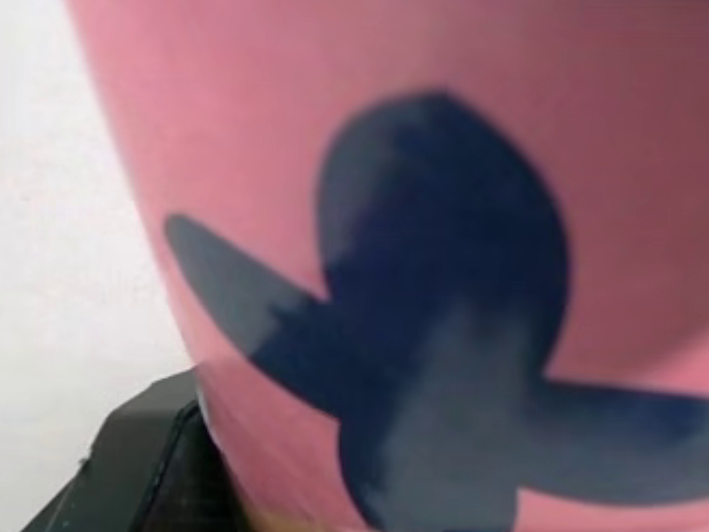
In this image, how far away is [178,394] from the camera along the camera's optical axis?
0.269ft

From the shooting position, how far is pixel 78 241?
13.9 centimetres

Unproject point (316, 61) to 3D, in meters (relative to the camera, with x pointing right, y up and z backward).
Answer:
(-0.002, 0.012, -0.051)

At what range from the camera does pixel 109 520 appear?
0.067m

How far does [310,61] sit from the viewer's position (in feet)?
0.167

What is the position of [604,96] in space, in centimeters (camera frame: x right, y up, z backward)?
(1.4, 0.9, -4.6)

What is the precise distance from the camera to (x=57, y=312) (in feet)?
0.449

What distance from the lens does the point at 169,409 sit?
3.08 inches

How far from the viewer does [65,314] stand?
0.448 ft

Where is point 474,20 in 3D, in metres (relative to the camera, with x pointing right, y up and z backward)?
(0.007, 0.013, -0.046)

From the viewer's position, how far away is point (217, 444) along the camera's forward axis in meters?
0.075

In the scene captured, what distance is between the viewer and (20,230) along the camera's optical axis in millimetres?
141
